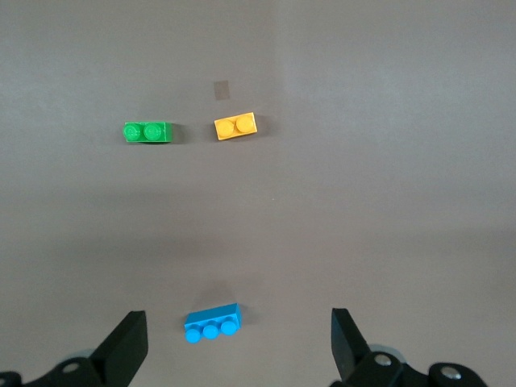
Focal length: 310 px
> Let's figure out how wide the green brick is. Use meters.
Roughly 0.030 meters
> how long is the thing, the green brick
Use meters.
Roughly 0.074 meters
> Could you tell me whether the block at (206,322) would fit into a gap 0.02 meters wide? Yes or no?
No
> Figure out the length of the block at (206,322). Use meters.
Roughly 0.095 meters
